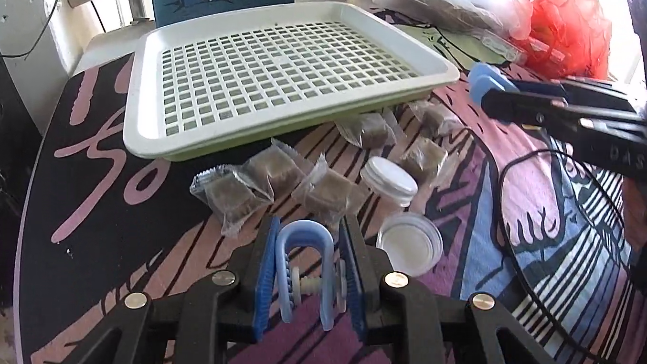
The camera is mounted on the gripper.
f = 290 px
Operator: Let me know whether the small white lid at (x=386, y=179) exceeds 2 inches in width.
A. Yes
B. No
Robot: B
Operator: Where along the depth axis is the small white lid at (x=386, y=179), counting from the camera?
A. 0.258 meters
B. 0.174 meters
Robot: B
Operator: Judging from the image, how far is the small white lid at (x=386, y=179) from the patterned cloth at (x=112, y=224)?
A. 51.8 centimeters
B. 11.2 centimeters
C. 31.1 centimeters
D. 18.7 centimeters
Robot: D
